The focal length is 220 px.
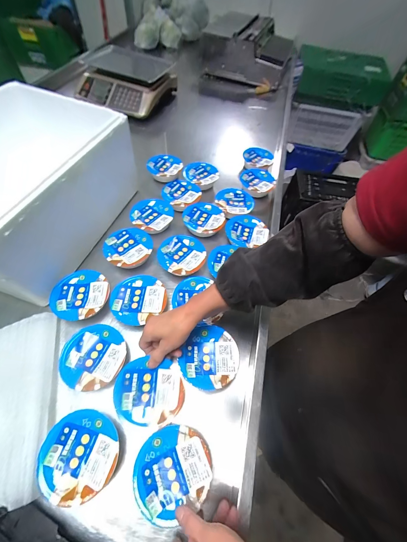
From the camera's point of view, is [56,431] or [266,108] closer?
[56,431]

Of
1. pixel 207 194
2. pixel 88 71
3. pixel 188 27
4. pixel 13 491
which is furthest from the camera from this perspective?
pixel 188 27

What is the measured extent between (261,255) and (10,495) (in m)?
0.479

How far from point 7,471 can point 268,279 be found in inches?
18.25

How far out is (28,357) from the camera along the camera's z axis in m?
0.413

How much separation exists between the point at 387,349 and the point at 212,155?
1.244m

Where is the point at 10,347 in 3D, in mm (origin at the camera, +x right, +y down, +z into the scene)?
(-366, 145, 421)

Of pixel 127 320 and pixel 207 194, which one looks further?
pixel 207 194

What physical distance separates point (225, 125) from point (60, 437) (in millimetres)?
1223

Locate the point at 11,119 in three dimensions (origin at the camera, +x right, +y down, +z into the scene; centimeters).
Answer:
(-44.7, -35.2, 51.5)

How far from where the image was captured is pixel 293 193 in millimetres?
1224

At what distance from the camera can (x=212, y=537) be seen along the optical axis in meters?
0.251

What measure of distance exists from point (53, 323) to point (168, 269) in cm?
25.8

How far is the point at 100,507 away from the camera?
0.340m

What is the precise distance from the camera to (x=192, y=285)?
0.506 meters

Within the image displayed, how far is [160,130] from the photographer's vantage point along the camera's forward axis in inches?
40.62

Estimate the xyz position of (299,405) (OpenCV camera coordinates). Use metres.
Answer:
(0.164, 0.230, 0.377)

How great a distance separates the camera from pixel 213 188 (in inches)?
29.53

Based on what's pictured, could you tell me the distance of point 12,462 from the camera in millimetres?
317

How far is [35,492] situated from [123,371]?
0.187 meters

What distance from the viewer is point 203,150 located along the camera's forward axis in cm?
117.4

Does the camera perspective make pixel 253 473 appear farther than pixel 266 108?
No

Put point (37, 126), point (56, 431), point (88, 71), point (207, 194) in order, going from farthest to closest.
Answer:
point (88, 71) → point (207, 194) → point (37, 126) → point (56, 431)
